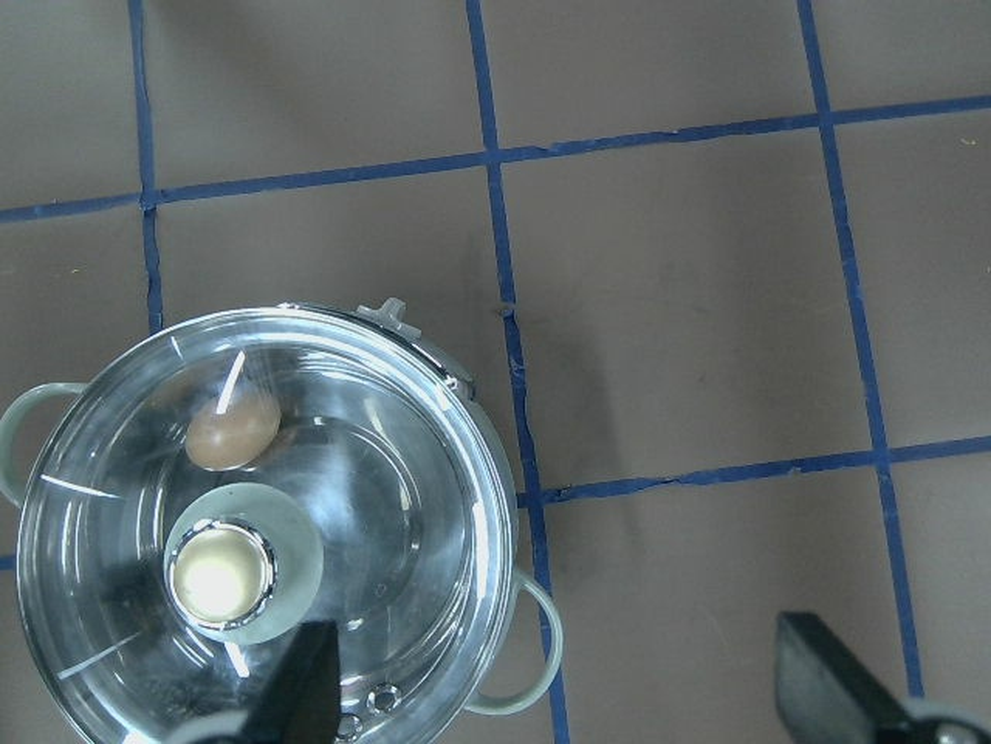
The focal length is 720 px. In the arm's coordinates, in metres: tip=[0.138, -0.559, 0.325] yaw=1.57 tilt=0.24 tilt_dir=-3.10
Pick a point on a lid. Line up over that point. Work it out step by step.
Lid: at (273, 468)
Going straight down, the gripper lands at: (525, 529)
Offset right in the picture: about -0.151 m
Offset up in the picture: about 0.041 m
Picture right, in the arm's axes = (cos(yaw), sin(yaw)) = (cos(1.57), sin(1.57)) = (0.001, 1.000)
Picture up, in the arm's axes = (-sin(yaw), cos(yaw)) = (-1.000, 0.001)
Move = offset right * picture right + offset up * picture up = -0.151 * (0.001, 1.000) + 0.041 * (-1.000, 0.001) = (-0.041, -0.151) m
Target = tip + move = (0.138, -0.559) + (-0.041, -0.151) = (0.097, -0.710) m
Distance to move = sqrt((-0.041)^2 + (-0.151)^2) = 0.156 m
Lined up to begin with (within 0.02 m)? 0.156 >= 0.02, so no
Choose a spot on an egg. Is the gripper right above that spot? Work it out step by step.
Egg: at (233, 430)
Going straight down, the gripper lands at: (525, 529)
Offset right in the picture: about -0.167 m
Offset up in the picture: about 0.063 m
Picture right, in the arm's axes = (cos(yaw), sin(yaw)) = (cos(1.57), sin(1.57)) = (0.001, 1.000)
Picture up, in the arm's axes = (-sin(yaw), cos(yaw)) = (-1.000, 0.001)
Move = offset right * picture right + offset up * picture up = -0.167 * (0.001, 1.000) + 0.063 * (-1.000, 0.001) = (-0.063, -0.167) m
Target = tip + move = (0.138, -0.559) + (-0.063, -0.167) = (0.075, -0.726) m
Distance to move = sqrt((-0.063)^2 + (-0.167)^2) = 0.178 m
Lined up (within 0.02 m)? 0.178 >= 0.02, so no
